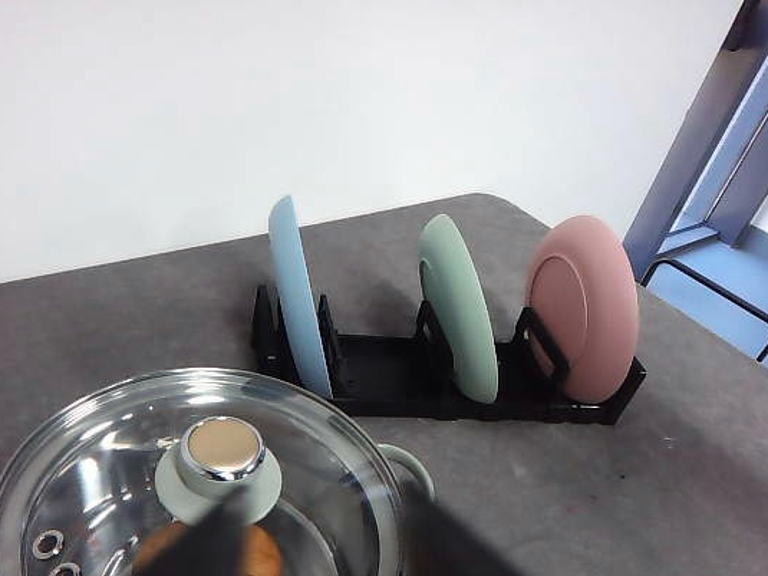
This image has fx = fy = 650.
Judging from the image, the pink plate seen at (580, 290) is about 17.7cm long.
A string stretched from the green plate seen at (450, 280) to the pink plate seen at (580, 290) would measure 14.8cm.
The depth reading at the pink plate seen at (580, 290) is 64.3cm.
